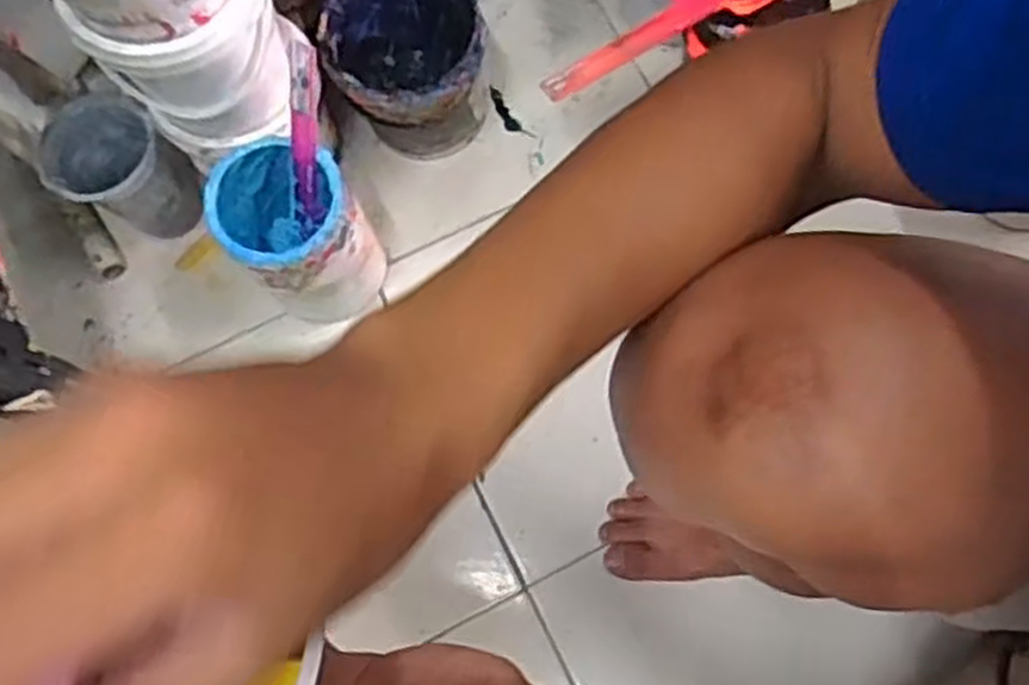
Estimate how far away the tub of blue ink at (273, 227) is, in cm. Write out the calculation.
Endpoints: (244, 145), (341, 321)
True size ≈ 15.8 cm
Size in pixels = sqrt((341 - 244)^2 + (321 - 145)^2) = 201 px
Focal length ≈ 920 px
Distance from the camera = focal length * true size / size in pixels = 920 * 15.8 / 201 = 72.3 cm
